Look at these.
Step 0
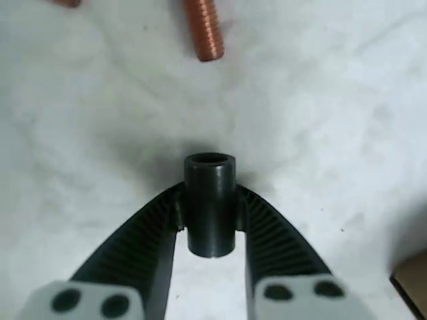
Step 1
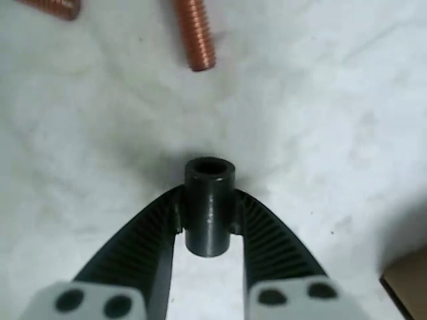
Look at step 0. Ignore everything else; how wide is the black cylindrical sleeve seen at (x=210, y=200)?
19 millimeters
